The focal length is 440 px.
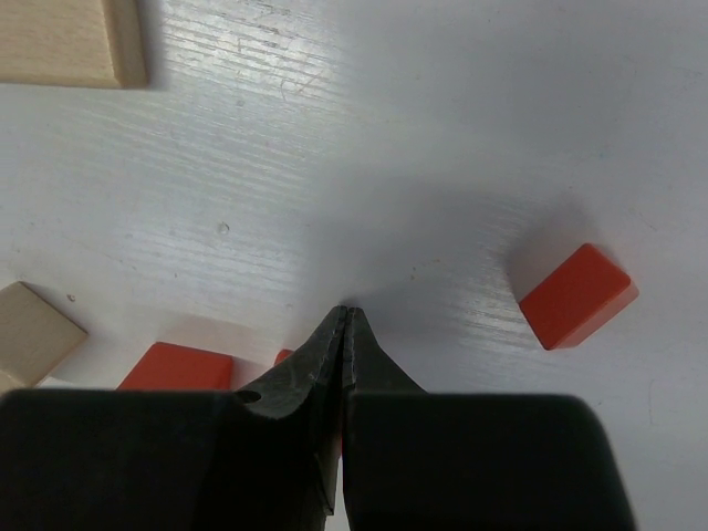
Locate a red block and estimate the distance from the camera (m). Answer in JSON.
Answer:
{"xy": [178, 365], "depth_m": 0.150}

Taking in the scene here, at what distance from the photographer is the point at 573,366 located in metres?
0.157

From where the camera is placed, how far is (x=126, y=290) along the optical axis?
149 mm

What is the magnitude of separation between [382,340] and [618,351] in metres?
0.085

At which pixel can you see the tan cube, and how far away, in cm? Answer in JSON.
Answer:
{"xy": [33, 332], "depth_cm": 14.1}

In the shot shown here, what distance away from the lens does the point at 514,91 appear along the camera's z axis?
4.73 inches

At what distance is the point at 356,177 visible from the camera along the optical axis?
131 millimetres

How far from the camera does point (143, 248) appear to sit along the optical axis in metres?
0.142

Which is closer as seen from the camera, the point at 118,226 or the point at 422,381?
the point at 118,226

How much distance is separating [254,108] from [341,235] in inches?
1.78

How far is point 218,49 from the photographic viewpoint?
0.118 metres

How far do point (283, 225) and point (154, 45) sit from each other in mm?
61

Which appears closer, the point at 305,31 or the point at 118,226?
the point at 305,31

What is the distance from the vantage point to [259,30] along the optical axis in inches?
4.55

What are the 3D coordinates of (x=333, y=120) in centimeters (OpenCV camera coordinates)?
(-0.9, -4.1, 12.5)

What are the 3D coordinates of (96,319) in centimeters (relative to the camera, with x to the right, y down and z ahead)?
(-9.6, 2.0, 15.4)

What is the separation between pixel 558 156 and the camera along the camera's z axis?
0.127 m

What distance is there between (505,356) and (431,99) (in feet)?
0.303

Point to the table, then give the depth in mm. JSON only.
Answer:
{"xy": [352, 238], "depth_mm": 139}

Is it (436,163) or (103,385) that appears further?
(103,385)
